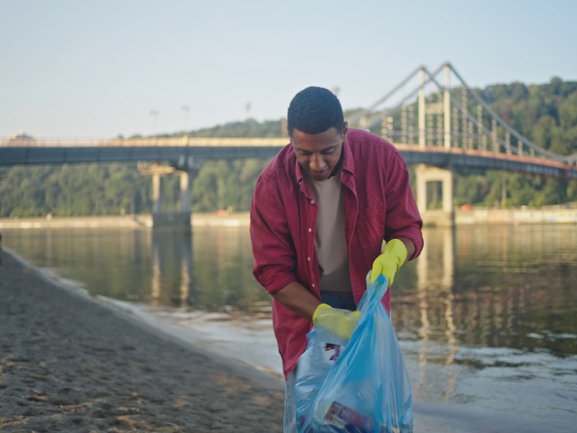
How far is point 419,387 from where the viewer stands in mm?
6598

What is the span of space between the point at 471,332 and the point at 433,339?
83cm

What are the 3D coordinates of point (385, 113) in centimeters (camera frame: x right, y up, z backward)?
(1062, 1128, -7525)

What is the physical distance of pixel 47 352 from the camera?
6474mm

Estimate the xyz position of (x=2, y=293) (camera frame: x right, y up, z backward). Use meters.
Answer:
(-4.66, -1.26, -11.34)

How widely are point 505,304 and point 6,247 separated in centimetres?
3669

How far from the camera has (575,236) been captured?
41.9m

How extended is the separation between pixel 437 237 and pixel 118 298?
36143 mm

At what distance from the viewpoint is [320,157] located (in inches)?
104

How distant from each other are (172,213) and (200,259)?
43.5m

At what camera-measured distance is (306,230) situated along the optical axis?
9.28 feet

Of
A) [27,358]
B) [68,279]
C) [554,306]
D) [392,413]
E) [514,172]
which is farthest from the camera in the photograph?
[514,172]

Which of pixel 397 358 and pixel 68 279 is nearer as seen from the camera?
pixel 397 358

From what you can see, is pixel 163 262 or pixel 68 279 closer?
pixel 68 279

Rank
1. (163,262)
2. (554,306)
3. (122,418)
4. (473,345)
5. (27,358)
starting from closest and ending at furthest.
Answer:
(122,418) → (27,358) → (473,345) → (554,306) → (163,262)

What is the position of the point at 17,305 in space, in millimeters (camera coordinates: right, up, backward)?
(-3890, -1271, -9967)

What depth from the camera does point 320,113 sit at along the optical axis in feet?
8.52

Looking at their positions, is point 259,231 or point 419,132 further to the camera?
point 419,132

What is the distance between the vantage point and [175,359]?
750cm

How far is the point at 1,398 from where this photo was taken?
4.47 metres

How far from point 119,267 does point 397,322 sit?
55.8 ft

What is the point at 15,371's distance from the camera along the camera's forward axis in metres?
5.32

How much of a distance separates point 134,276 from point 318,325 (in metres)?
19.9
